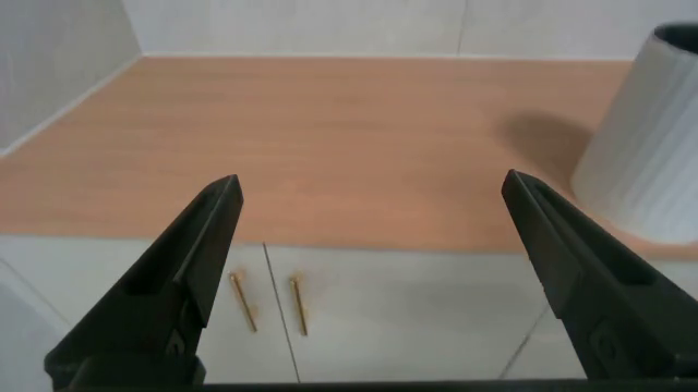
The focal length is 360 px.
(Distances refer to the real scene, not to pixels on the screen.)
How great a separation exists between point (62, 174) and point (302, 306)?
402mm

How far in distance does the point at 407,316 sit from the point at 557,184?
28.8 cm

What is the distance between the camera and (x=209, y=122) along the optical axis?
2.034 ft

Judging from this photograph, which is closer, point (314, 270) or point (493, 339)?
point (314, 270)

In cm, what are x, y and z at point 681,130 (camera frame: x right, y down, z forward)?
(32.0, -6.9, 33.0)

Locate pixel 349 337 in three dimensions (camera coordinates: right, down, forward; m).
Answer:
(0.007, 0.233, 0.611)

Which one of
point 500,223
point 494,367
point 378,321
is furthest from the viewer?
point 494,367

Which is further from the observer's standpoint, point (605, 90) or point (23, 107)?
point (605, 90)

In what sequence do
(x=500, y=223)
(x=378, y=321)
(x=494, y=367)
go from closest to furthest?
(x=500, y=223) < (x=378, y=321) < (x=494, y=367)

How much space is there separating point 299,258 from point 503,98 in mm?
529

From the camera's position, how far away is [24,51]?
595mm

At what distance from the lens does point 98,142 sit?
0.578 meters

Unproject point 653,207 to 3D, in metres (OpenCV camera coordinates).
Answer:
(0.337, 0.006, 0.379)

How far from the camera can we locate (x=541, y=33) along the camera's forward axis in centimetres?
81.5

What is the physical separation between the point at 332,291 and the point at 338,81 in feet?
1.513

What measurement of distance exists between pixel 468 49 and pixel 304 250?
697 millimetres

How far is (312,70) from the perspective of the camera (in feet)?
2.632

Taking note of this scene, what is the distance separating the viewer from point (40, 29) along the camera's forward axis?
0.621m

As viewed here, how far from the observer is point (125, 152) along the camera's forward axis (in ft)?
1.812

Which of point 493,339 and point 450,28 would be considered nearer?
point 493,339

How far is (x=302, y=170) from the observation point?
20.24 inches

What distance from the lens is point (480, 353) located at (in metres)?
0.641

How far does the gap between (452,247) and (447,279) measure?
0.075 meters
